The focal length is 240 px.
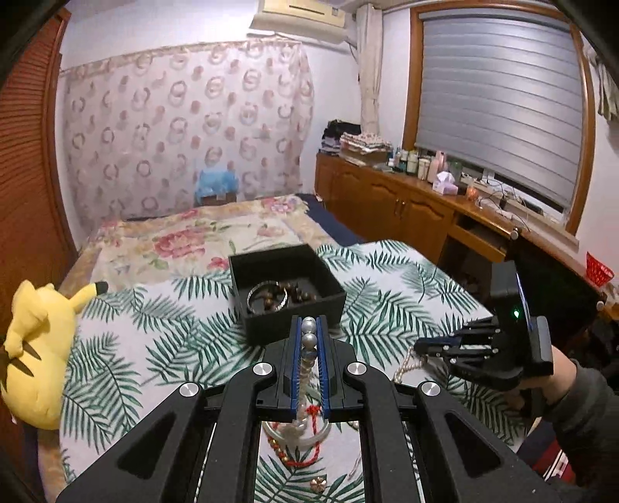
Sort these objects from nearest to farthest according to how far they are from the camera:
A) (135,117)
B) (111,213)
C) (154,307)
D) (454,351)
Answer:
(454,351) < (154,307) < (135,117) < (111,213)

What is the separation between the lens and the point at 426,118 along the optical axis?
150.5 centimetres

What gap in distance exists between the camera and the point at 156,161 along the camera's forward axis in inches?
61.03

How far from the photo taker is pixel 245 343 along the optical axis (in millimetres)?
280

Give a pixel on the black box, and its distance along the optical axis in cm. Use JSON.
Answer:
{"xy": [286, 286], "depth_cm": 35.7}

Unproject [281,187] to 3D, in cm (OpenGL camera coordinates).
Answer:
(-26.5, 72.6, -217.9)

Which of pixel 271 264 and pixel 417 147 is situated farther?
pixel 417 147

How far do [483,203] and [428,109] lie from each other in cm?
92.1

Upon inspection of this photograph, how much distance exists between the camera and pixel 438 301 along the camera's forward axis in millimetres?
370

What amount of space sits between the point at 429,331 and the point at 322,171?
7.008 feet

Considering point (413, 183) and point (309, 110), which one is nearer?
point (413, 183)

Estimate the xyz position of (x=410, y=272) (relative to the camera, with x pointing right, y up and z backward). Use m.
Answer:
(0.197, -0.019, -0.434)

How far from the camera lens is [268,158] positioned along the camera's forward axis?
2.001 metres

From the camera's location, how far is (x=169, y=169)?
164.4 centimetres

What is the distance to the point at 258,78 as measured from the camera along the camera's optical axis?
155.7 cm

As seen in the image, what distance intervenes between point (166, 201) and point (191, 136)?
23.57 inches

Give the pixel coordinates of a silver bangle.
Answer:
(267, 297)

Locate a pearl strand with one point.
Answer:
[308, 339]

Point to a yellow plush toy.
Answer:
(35, 348)

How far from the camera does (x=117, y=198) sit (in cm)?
150.1

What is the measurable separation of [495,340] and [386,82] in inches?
90.84
